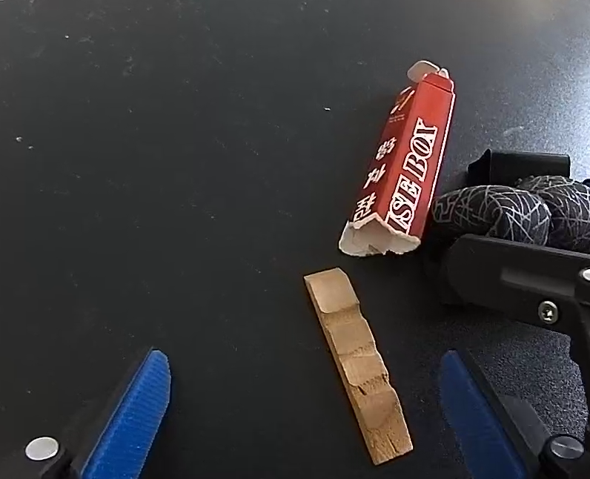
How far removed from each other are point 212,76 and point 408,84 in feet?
0.286

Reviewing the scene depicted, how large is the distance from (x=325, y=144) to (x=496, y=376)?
0.337 feet

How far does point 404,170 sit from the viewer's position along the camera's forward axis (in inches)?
5.72

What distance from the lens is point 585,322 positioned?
0.238 feet

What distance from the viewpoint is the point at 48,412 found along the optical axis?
0.111 meters

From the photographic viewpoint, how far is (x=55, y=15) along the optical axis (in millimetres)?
210

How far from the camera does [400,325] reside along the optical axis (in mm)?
135

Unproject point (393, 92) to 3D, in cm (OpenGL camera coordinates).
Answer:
(4.3, 6.5, -19.0)

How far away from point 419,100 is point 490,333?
9.0 centimetres

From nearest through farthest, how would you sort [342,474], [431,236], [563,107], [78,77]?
[342,474], [431,236], [78,77], [563,107]

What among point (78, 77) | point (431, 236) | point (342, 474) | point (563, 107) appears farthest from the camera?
point (563, 107)

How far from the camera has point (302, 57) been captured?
7.76 inches

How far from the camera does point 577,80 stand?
219mm

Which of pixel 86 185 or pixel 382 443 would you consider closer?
pixel 382 443

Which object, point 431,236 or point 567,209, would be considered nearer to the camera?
point 567,209

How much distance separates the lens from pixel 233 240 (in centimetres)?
14.5

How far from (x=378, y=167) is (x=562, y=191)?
0.063 m

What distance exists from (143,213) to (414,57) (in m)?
0.149

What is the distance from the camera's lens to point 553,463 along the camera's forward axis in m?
0.065

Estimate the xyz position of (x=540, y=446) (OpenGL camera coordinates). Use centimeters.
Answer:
(4.7, -4.0, -7.2)

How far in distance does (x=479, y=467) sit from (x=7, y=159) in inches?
7.45

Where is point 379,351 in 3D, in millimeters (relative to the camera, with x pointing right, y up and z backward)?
(25, -33, -130)

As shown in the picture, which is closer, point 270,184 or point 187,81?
point 270,184
